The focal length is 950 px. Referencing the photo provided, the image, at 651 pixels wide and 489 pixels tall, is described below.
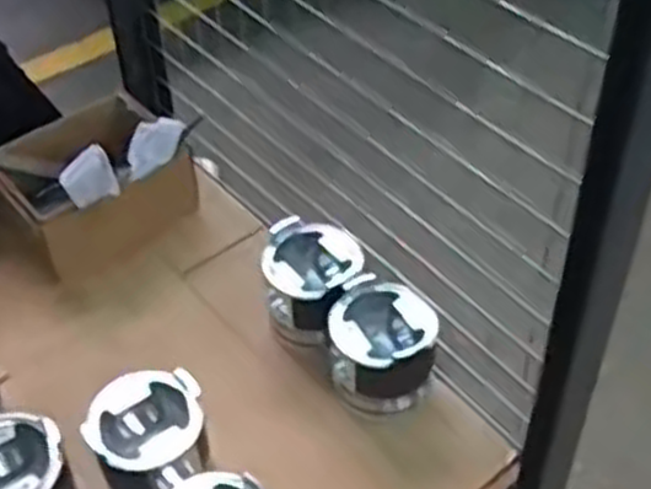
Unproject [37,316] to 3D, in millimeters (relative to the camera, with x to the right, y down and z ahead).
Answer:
(-313, 78, 1026)

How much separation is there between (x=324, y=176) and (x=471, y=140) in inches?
23.71

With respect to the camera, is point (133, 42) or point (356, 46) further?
point (356, 46)

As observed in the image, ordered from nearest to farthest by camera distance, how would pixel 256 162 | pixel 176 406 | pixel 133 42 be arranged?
pixel 176 406, pixel 133 42, pixel 256 162

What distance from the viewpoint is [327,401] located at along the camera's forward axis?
37.02 inches

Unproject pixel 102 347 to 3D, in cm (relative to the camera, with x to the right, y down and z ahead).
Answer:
(-23.8, 11.0, 100.9)

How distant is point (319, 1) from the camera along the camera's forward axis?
87.12 inches

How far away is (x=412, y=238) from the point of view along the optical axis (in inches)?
63.02

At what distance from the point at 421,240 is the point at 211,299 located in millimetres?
652

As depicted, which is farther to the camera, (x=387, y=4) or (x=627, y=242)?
(x=387, y=4)

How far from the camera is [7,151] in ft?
3.580

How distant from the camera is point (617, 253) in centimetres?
64.7

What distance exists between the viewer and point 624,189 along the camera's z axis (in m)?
0.601

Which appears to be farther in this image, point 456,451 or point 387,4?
point 387,4

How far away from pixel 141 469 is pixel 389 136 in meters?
1.424

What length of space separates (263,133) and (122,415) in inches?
28.82

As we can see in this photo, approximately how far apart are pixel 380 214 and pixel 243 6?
0.835 m

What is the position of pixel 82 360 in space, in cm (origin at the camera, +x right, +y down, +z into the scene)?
(-25.8, 12.4, 100.4)

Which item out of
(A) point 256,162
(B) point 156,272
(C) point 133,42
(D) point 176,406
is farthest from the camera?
(A) point 256,162

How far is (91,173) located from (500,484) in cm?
52.0

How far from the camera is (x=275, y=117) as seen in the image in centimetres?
154.0

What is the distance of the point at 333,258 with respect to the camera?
0.975 metres

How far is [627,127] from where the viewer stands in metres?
0.558
